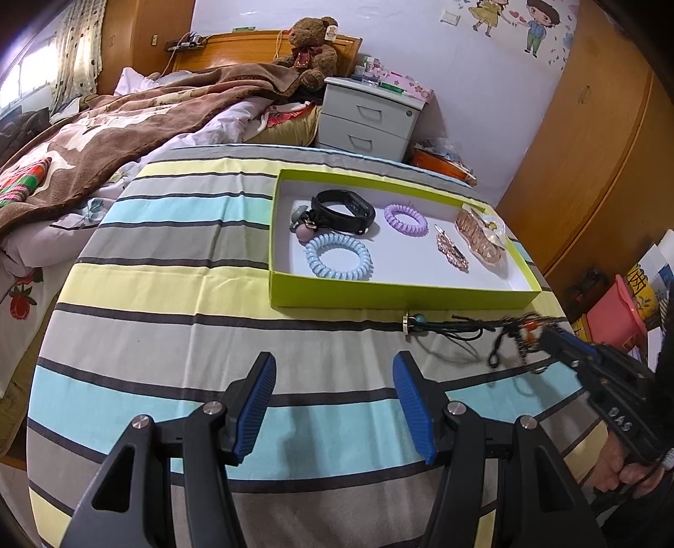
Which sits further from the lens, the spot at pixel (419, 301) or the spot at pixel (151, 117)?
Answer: The spot at pixel (151, 117) is more distant.
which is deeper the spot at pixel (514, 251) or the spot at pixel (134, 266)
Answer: The spot at pixel (514, 251) lies farther out.
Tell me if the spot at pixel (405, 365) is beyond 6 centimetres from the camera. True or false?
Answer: true
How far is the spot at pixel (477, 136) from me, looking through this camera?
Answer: 108 centimetres, roughly.
